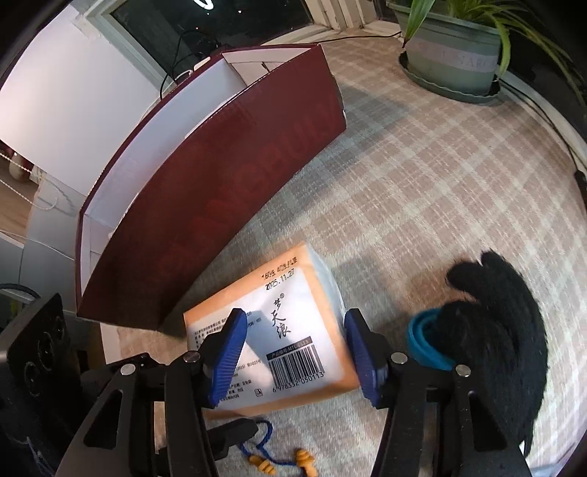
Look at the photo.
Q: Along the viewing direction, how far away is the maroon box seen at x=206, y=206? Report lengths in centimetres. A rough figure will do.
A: Roughly 16 centimetres from the viewpoint.
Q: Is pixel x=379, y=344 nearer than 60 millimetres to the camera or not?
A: no
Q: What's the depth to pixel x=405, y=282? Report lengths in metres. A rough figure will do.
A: Looks like 0.14 metres.
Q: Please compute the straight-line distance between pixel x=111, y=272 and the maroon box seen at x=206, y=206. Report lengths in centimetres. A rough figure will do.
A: About 9 centimetres apart.
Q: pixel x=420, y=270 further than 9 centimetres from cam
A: yes
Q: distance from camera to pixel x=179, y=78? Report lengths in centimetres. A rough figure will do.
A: Pixel x=179, y=78 sits about 29 centimetres away.
